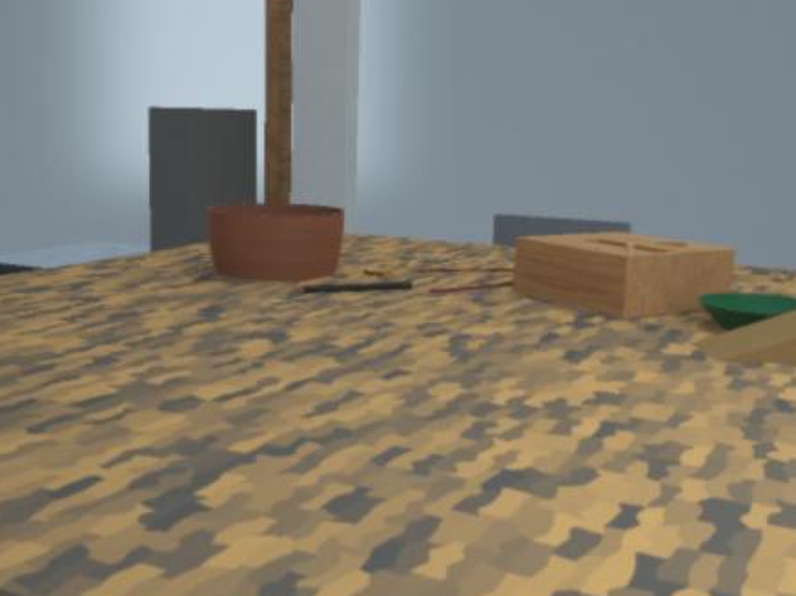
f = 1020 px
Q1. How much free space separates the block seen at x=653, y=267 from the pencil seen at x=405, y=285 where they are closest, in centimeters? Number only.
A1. 11.0

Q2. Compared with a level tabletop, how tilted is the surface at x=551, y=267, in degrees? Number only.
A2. 90

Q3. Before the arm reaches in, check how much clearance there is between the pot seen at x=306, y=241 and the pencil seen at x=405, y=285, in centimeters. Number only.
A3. 7.9

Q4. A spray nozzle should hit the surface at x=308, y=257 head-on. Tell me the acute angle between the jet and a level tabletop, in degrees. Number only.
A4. 9

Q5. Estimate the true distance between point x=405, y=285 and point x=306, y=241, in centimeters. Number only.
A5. 12.7

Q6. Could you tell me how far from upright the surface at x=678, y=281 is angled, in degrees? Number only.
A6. 0

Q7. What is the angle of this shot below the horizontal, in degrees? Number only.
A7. 10

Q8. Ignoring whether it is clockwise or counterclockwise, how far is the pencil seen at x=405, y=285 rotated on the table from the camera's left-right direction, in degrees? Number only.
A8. 22

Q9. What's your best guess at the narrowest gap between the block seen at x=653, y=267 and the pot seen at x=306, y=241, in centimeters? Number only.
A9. 20.9

